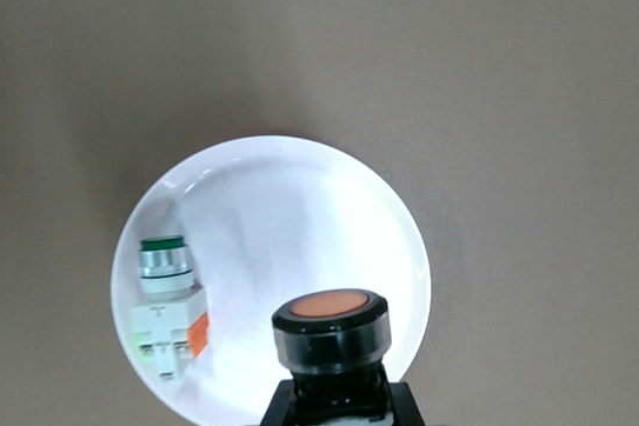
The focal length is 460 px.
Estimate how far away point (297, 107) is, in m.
0.27
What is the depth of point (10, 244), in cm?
26.4
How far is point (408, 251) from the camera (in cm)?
28.3
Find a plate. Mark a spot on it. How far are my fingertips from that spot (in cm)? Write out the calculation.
Where the fingertips would meet: at (345, 404), depth ≈ 16.4 cm
Plate: at (283, 219), depth ≈ 27.6 cm
Ahead = object depth - fingertip depth = 27.6 - 16.4 = 11.2 cm
Right of the fingertips ≈ -4.5 cm
Down from the fingertips ≈ -7.1 cm
Distance = √(ahead² + right² + down²) = √(11.2² + (-4.5)² + (-7.1)²) = 14.0 cm
